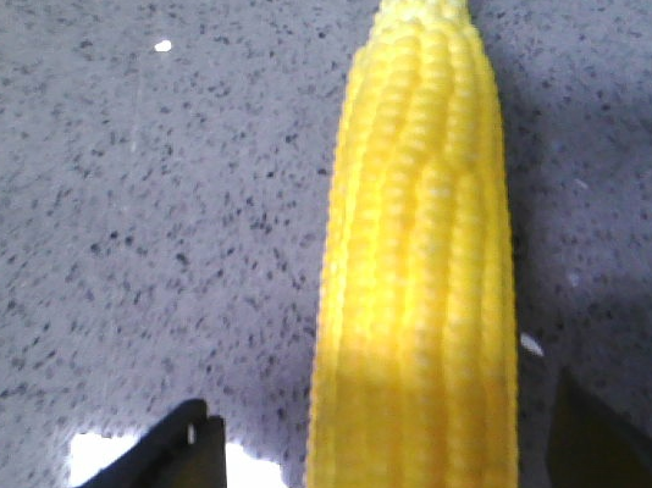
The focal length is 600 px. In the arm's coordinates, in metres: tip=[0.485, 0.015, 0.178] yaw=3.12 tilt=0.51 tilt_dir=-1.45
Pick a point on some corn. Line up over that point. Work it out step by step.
Corn: pixel (413, 473)
Going straight down, the gripper lands at: (392, 431)
Gap right in the picture ≈ 0.004 m
Gap up in the picture ≈ -0.009 m
Picture right, in the arm's axes = (cos(yaw), sin(yaw)) = (cos(3.12), sin(3.12)) = (-1.000, 0.022)
Picture up, in the arm's axes = (-sin(yaw), cos(yaw)) = (-0.022, -1.000)
Move = gap right × picture right + gap up × picture up = 0.004 × (-1.000, 0.022) + (-0.009) × (-0.022, -1.000) = (-0.004, 0.009) m
Target = tip + move = (0.485, 0.015) + (-0.004, 0.009) = (0.481, 0.024) m
Distance to move = √((-0.004)² + 0.009²) = 0.010 m
Lined up before moving (within 0.02 m)? 0.010 < 0.02, so yes
